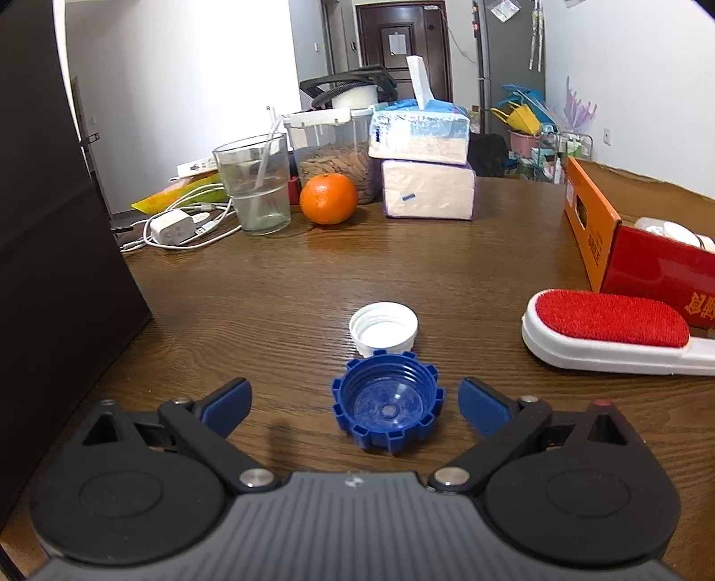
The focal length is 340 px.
- the orange at 329,196 span across: 6.4 centimeters
- the white container at 380,325 range from camera: 20.3 centimeters
- viewer distance to the orange at 329,196: 34.4 centimeters
- the red cardboard box at 631,261 observed depth: 17.7 centimeters
